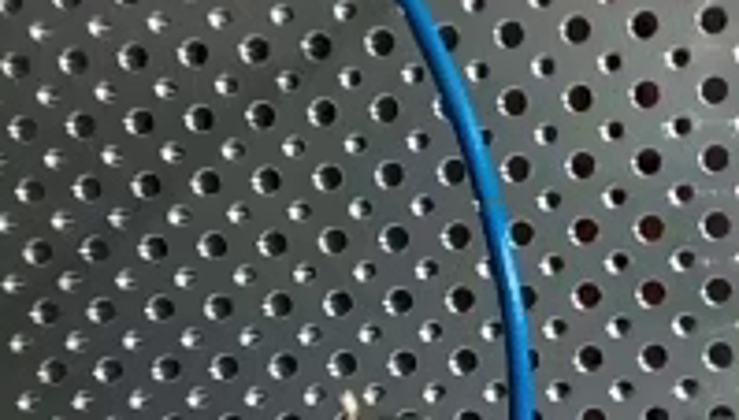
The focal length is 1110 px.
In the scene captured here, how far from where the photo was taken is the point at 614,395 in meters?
0.339

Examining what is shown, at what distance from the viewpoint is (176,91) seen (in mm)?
374

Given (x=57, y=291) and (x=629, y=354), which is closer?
(x=629, y=354)

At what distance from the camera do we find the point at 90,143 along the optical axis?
1.250 ft

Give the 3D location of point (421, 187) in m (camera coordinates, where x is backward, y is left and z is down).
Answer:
(-0.351, -0.016, -0.007)

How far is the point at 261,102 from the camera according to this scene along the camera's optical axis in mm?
364

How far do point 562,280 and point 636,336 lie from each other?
2.9 centimetres

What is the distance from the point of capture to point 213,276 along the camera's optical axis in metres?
0.373

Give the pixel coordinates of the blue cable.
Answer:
(477,157)

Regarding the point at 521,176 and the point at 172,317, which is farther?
the point at 172,317

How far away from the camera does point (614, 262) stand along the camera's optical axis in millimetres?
341

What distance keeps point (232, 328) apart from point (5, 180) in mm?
89

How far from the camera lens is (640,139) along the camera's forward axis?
331 millimetres

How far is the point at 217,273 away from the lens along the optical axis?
37.2cm

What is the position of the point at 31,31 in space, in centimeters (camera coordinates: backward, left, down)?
(-38.4, 10.5, -5.5)

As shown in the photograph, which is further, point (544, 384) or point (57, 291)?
point (57, 291)

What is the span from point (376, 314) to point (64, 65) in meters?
0.127

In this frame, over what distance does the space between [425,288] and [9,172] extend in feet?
0.467
